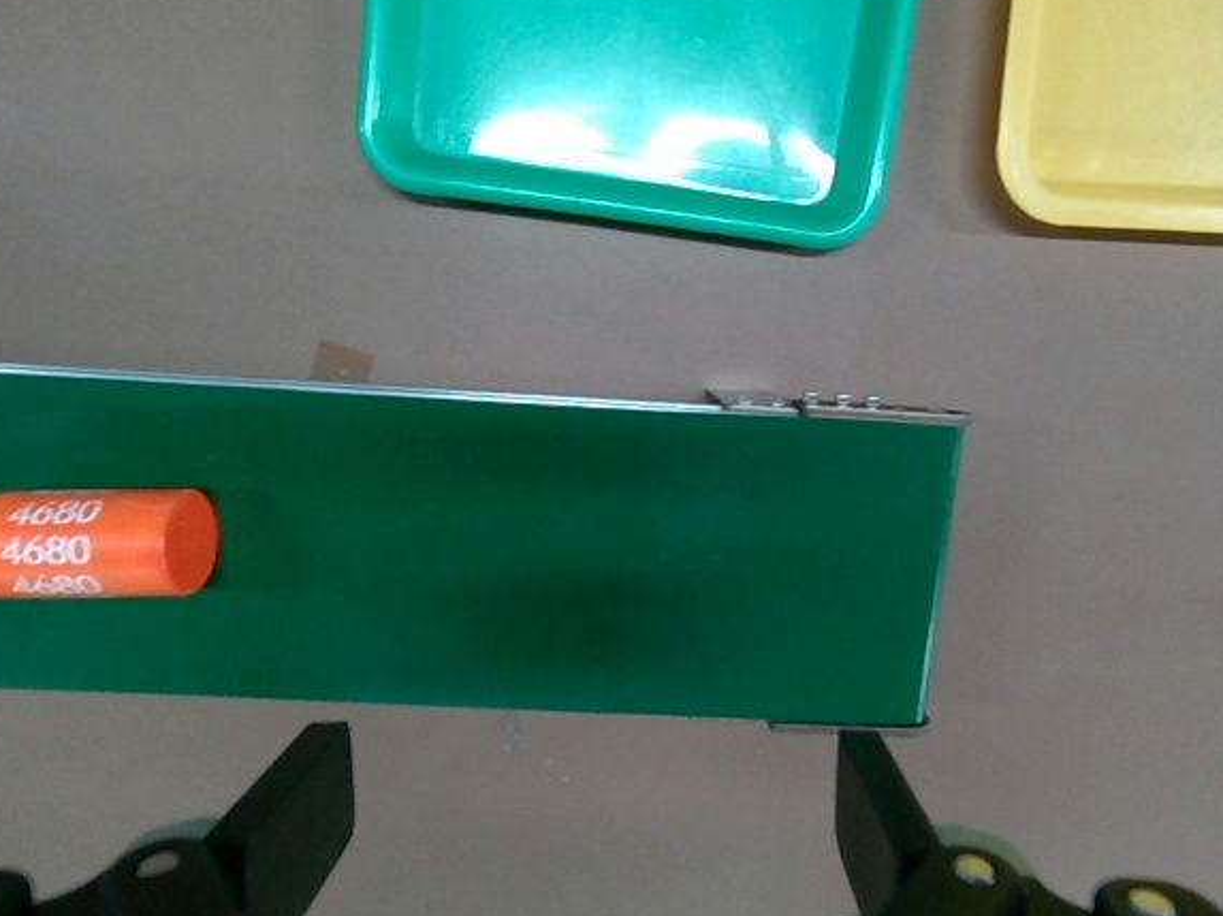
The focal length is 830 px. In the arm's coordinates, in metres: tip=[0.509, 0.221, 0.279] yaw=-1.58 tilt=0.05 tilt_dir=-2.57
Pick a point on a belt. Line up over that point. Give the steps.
Belt: at (607, 554)
Going straight down, the gripper lands at: (614, 507)
Gap right in the picture ~ -0.004 m
Gap up in the picture ~ -0.022 m
Picture right, in the arm's axes = (cos(yaw), sin(yaw)) = (cos(-1.58), sin(-1.58)) = (-0.009, -1.000)
Picture up, in the arm's axes = (-sin(yaw), cos(yaw)) = (1.000, -0.009)
Move = gap right * picture right + gap up * picture up = -0.004 * (-0.009, -1.000) + (-0.022) * (1.000, -0.009) = (-0.022, 0.004) m
Goal = tip + move = (0.509, 0.221) + (-0.022, 0.004) = (0.487, 0.225) m
Distance to move = sqrt((-0.022)**2 + 0.004**2) = 0.022 m
Lined up to begin with (within 0.02 m)? 0.022 >= 0.02, so no
